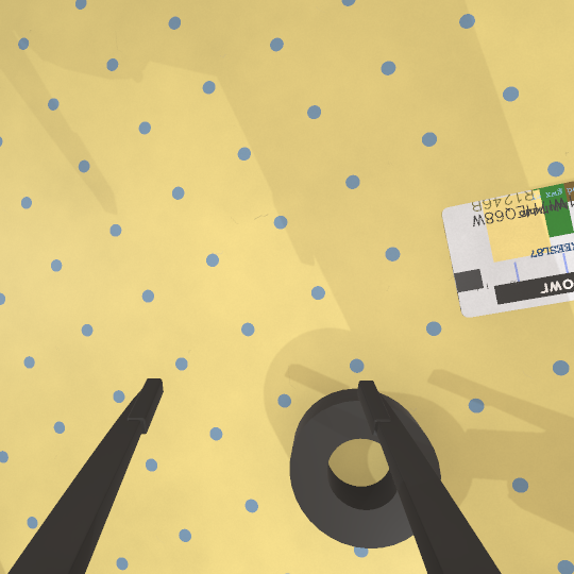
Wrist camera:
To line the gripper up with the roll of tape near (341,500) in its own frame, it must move 6 centimeters down.
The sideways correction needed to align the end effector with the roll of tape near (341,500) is 4 centimeters to the right.
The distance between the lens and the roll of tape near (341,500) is 16 centimeters.
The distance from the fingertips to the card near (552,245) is 15 centimeters.
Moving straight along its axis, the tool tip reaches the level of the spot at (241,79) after 10 centimeters.
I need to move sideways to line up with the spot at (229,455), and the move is 2 centimeters to the left.
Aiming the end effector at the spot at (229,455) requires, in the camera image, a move down.
